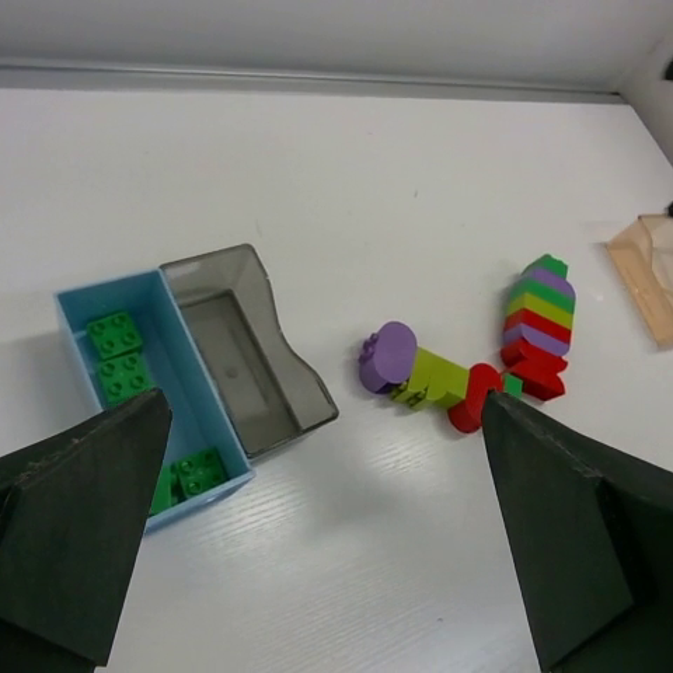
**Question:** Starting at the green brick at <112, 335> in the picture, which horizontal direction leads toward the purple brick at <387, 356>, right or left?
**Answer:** right

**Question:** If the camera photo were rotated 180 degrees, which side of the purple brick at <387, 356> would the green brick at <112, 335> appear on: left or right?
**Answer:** right

